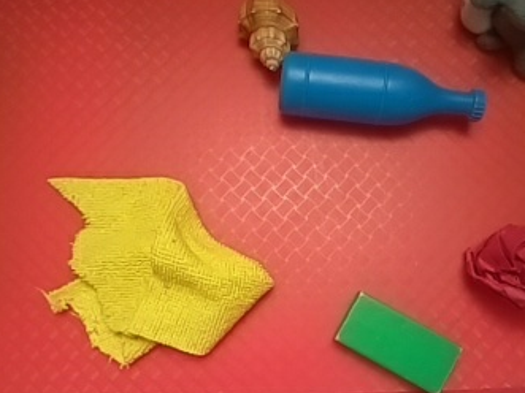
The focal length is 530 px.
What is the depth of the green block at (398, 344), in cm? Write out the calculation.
Real size ≈ 3.0 cm
Edges: (385, 368), (413, 319)
Size in the image = √((413 − 385)² + (368 − 319)²) = 56 px
Depth = focal length × real size ÷ size in the image = 530 × 3.0 ÷ 56 = 28.4 cm
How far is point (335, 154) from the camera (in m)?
0.299
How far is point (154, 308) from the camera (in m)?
0.286
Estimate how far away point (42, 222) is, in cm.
30.0
